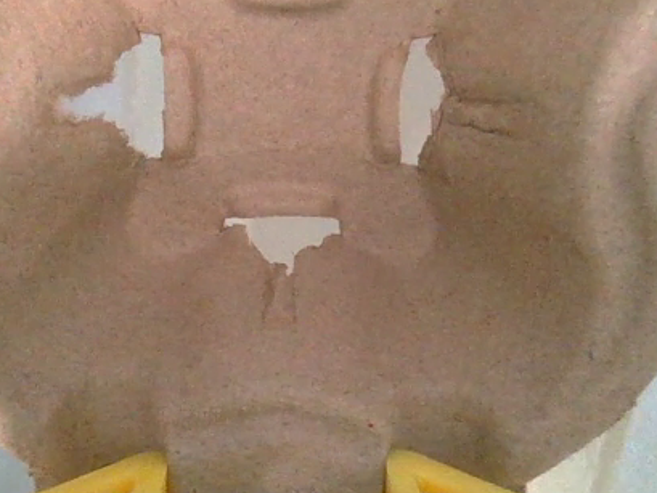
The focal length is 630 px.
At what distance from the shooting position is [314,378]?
89 mm

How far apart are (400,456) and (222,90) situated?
64 mm

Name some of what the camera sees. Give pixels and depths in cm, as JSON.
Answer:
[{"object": "brown pulp cup carrier", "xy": [283, 193], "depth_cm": 11.1}]

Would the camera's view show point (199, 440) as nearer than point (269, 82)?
Yes

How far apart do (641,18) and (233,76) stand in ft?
0.195

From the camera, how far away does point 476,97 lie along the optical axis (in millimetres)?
95

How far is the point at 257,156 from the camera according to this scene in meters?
0.110

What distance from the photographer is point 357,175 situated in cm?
11.1

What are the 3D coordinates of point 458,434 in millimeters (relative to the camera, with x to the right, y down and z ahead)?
(18, 27, 91)

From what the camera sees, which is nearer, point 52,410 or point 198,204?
point 52,410

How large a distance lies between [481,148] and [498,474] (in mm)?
46

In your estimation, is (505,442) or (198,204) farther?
(198,204)

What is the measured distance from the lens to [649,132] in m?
0.075

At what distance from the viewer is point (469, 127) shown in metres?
0.097

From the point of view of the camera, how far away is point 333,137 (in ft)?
0.362

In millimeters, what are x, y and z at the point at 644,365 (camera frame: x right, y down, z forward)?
(40, 15, 83)

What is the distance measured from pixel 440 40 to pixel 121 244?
61mm

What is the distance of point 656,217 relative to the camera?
78mm
